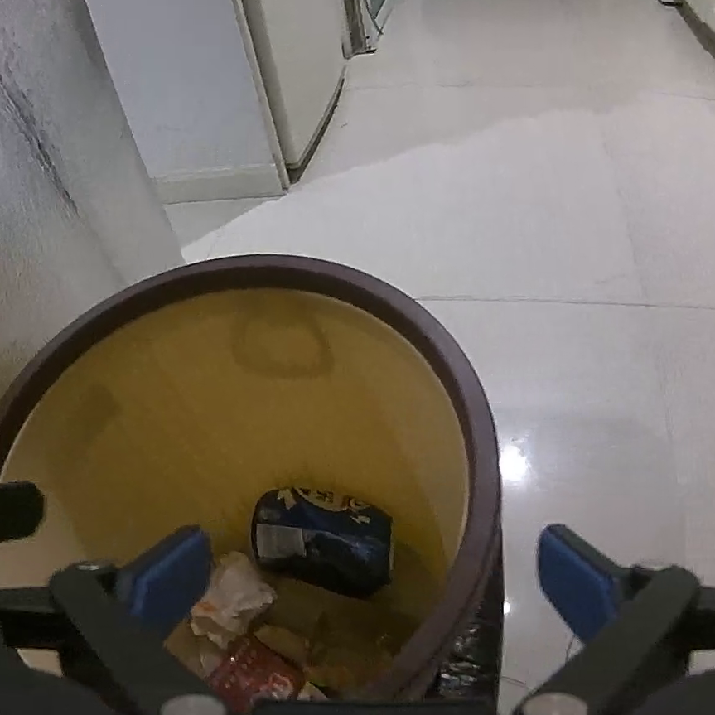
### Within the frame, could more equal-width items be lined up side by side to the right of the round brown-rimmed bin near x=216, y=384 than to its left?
Yes.

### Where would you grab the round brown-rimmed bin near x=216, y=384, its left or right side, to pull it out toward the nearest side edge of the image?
Left.

